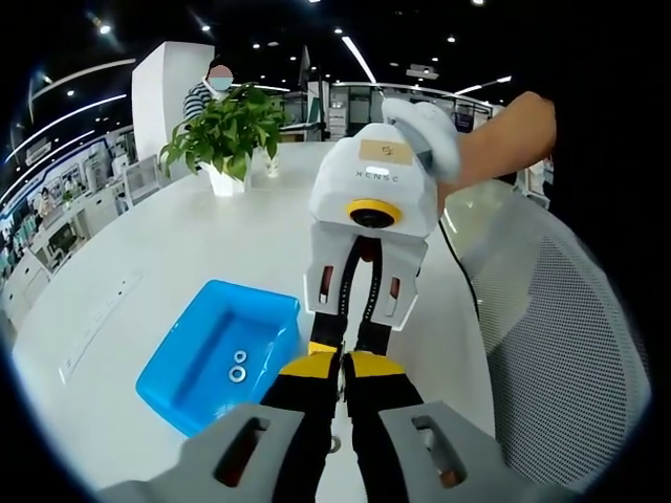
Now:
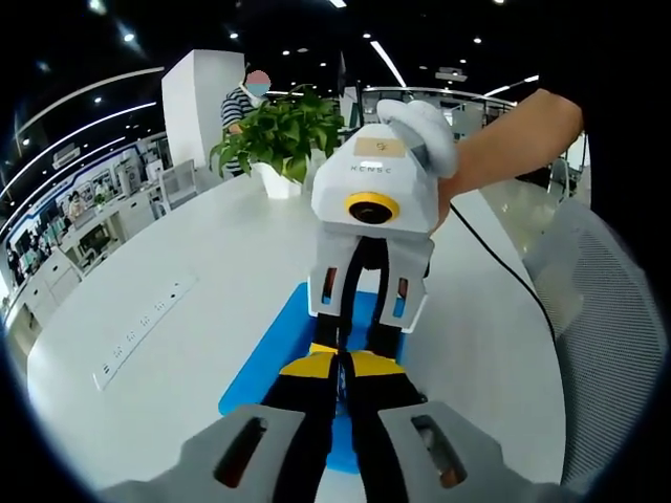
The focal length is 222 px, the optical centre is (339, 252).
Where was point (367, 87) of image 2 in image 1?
[336, 82]
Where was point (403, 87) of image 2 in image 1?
[372, 83]
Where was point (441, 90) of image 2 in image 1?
[411, 87]
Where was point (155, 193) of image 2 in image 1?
[121, 188]
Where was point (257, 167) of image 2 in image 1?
[202, 165]
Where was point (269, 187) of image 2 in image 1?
[215, 184]
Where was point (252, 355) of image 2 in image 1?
[162, 344]
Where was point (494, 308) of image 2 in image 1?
[413, 309]
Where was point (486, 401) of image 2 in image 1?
hidden
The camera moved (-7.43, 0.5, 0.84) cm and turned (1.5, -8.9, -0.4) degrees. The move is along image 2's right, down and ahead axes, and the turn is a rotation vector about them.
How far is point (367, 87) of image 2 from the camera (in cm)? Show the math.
In image 1: (336, 82)
Lens distortion: too large to triangulate
Depth ~ 484.7 cm
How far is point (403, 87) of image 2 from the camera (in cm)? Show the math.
In image 1: (372, 83)
Lens distortion: too large to triangulate
Depth ~ 450.0 cm
